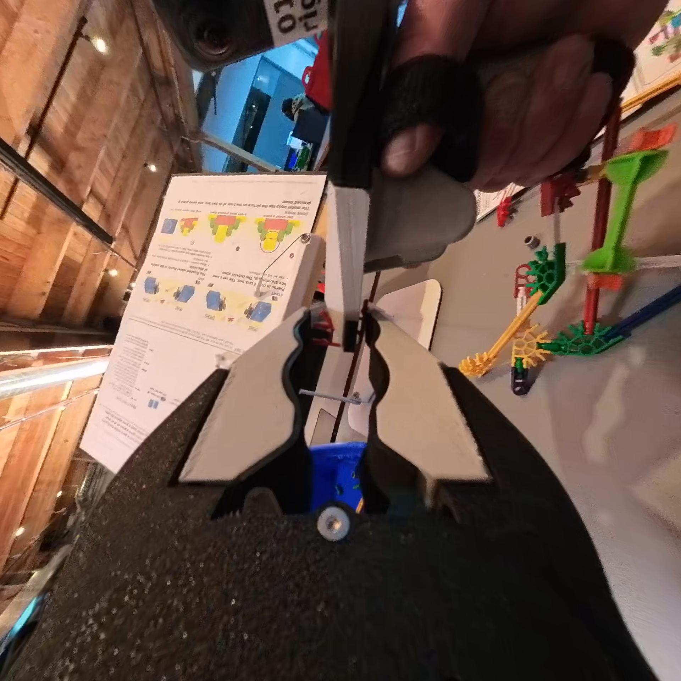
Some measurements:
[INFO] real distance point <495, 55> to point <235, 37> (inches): 4.6
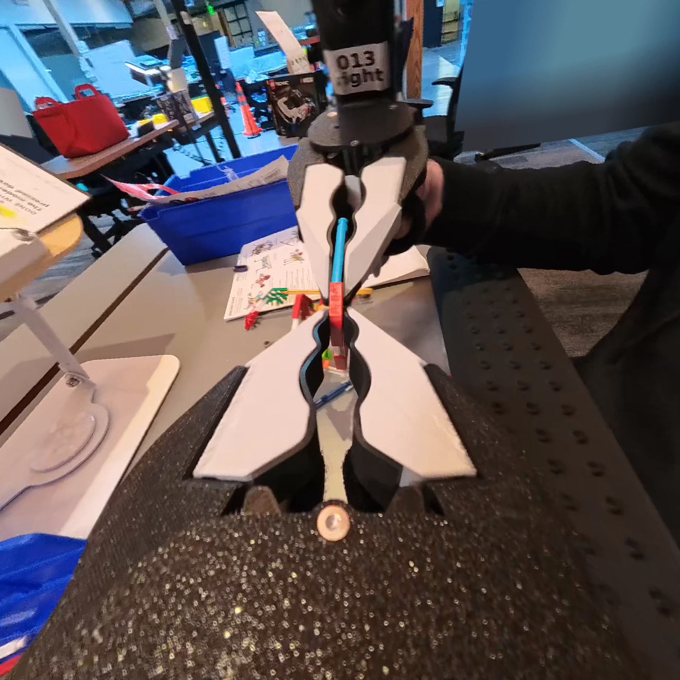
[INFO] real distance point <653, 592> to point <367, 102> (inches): 13.2
